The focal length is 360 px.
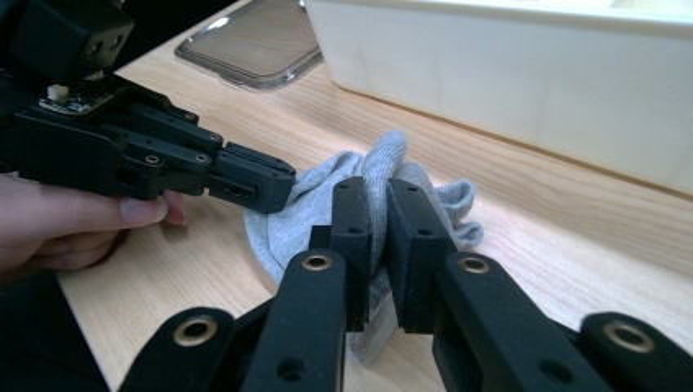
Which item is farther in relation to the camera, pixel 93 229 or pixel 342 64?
pixel 342 64

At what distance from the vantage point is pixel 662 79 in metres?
0.13

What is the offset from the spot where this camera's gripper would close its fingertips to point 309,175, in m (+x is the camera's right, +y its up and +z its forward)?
(-0.028, 0.018, 0.081)

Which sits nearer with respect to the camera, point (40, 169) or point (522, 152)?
point (40, 169)

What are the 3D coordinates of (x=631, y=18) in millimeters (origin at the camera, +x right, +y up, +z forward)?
(97, 60, 120)

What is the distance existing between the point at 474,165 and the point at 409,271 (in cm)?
13.5

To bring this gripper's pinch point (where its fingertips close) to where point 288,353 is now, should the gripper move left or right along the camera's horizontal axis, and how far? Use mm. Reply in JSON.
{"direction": "left", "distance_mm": 17}

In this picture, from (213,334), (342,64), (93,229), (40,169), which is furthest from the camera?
(342,64)

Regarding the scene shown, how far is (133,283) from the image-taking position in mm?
195

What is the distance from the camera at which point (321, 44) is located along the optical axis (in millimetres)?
252

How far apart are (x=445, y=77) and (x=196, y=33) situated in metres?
0.35

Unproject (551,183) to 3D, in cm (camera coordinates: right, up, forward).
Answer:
(10.2, 0.6, 17.6)

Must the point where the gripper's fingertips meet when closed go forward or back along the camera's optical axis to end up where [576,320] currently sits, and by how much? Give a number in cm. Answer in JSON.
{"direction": "forward", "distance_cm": 2.1}

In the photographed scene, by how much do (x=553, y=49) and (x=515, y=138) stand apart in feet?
0.18

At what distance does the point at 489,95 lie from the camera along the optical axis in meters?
0.18

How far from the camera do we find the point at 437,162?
0.665 feet

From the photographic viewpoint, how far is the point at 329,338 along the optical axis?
0.169 feet

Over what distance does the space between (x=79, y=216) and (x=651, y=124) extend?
242 millimetres

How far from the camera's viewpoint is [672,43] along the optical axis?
118 millimetres

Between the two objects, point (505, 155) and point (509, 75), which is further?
point (505, 155)

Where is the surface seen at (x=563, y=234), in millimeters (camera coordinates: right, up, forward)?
(97, -17, 157)

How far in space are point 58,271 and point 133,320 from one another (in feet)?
0.26

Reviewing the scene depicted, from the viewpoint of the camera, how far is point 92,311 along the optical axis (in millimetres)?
189

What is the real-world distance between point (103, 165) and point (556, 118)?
0.20 m

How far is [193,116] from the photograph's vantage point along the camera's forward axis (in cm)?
19.8

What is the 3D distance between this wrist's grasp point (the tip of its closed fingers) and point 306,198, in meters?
0.08

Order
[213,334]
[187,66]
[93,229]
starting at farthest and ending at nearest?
[187,66], [93,229], [213,334]
